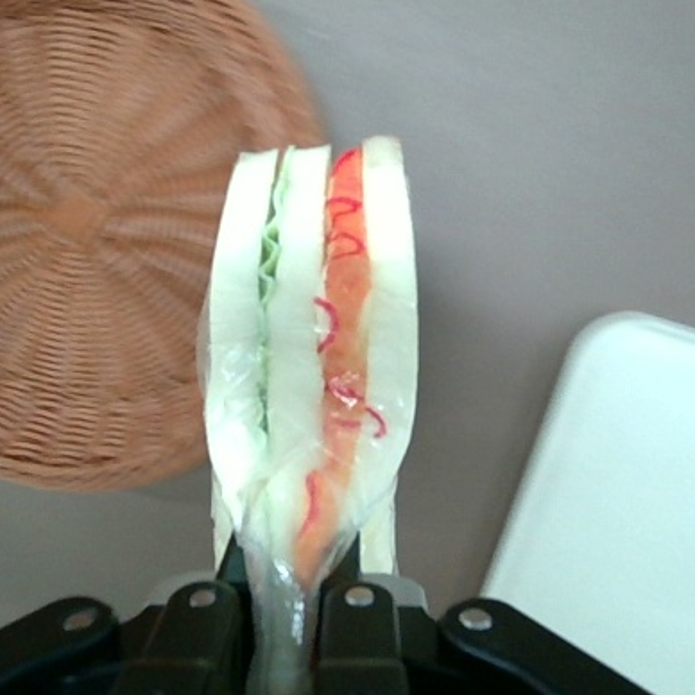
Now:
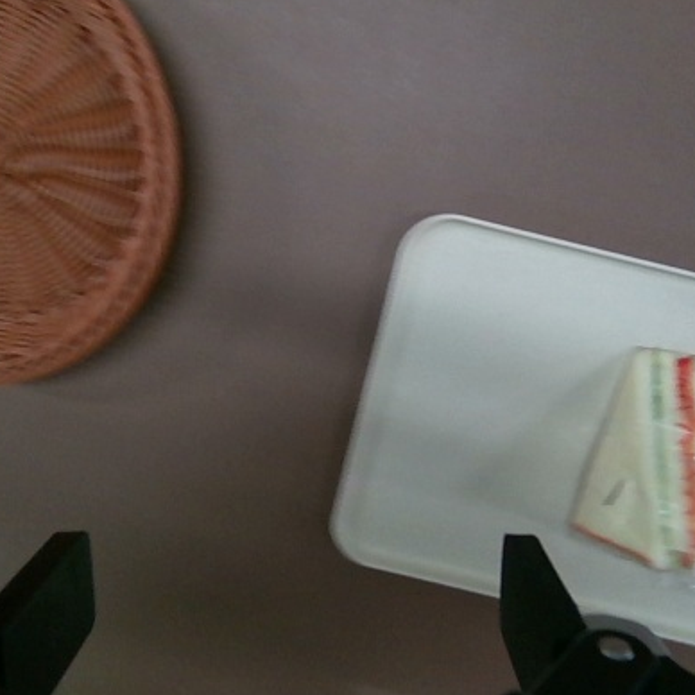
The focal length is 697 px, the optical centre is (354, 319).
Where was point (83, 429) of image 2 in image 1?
[168, 533]
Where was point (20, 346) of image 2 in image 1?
[109, 445]
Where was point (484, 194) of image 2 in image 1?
[679, 292]
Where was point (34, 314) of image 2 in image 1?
[125, 402]
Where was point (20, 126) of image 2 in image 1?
[125, 181]
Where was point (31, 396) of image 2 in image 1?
[109, 492]
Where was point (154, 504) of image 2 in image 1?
hidden
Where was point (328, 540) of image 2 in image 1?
hidden
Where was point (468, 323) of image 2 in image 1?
[644, 441]
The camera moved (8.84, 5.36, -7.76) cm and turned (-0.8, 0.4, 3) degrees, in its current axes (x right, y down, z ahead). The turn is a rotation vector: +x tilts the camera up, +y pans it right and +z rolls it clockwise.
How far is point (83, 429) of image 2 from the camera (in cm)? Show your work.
Same point in image 1: (168, 533)
Lens distortion: small
Corrected for the turn = (168, 533) rotated by (0.8, -0.4, -3) degrees = (175, 532)
Shift in y = 532 - 429 = 103 px
Pixels from centre = 532 - 319 = 213 px
Depth = (focal length * move down - pixels from centre * move ahead) / shift = (697 * 5.36 - 213 * (-7.76)) / 103 = (3735.92 - (-1652.88)) / 103 = 5388.8 / 103 = 52.3 cm
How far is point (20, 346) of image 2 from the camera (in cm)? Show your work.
Same point in image 1: (109, 445)
Lens distortion: small
Corrected for the turn = (109, 445) rotated by (0.8, -0.4, -3) degrees = (111, 448)
Shift in y = 448 - 346 = 102 px
Pixels from centre = 448 - 319 = 129 px
Depth = (focal length * move down - pixels from centre * move ahead) / shift = (697 * 5.36 - 129 * (-7.76)) / 102 = (3735.92 - (-1001.04)) / 102 = 4736.96 / 102 = 46.4 cm
